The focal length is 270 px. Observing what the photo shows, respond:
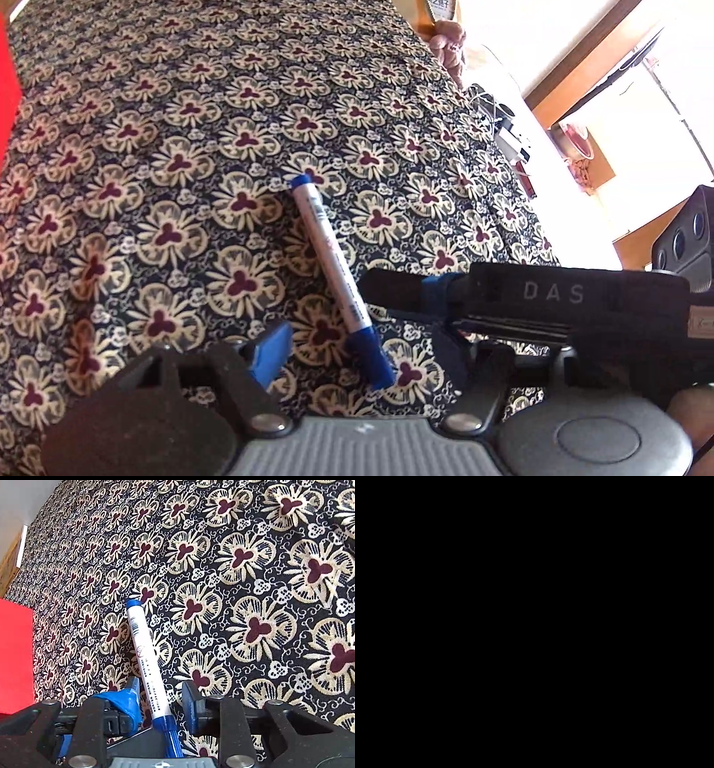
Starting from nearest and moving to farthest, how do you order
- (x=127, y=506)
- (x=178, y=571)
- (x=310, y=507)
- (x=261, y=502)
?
(x=310, y=507), (x=261, y=502), (x=178, y=571), (x=127, y=506)

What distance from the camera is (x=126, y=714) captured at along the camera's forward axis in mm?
101

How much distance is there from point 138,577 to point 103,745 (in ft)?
0.63

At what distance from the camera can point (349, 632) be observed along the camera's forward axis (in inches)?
4.62

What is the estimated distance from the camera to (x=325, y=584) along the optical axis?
131 millimetres

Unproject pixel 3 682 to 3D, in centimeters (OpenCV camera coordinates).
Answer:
(-22.9, 7.9, 29.5)

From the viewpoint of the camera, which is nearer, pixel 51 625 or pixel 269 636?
pixel 269 636

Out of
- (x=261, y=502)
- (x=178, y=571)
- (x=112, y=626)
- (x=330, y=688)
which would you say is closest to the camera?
(x=330, y=688)

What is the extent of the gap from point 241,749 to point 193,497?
0.21m

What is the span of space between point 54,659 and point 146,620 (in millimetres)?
166

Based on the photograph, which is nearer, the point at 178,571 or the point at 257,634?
the point at 257,634

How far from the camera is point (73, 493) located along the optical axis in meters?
0.46

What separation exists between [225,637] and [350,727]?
93 mm

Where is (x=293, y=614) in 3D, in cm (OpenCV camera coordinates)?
(6.5, -0.5, 14.0)

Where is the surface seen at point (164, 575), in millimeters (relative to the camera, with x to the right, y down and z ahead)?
(-10, -40, 217)

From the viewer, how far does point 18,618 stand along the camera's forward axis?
37.5 centimetres

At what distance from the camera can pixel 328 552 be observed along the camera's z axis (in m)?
0.13

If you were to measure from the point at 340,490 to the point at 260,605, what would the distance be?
9.4cm

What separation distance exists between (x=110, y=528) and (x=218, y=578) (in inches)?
7.29

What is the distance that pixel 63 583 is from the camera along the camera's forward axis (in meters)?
0.35

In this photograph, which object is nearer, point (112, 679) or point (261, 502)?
point (261, 502)

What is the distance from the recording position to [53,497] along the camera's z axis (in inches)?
22.27

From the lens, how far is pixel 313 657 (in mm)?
127
